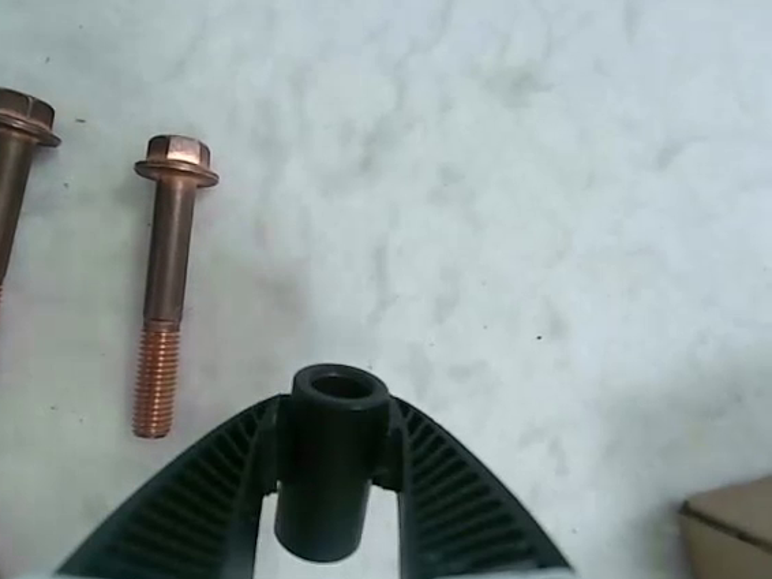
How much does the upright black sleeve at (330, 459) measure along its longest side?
I'd put the upright black sleeve at (330, 459) at 4.0 cm.
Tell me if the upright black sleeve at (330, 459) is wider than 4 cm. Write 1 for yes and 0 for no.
0
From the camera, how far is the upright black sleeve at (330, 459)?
11.7 cm from the camera.
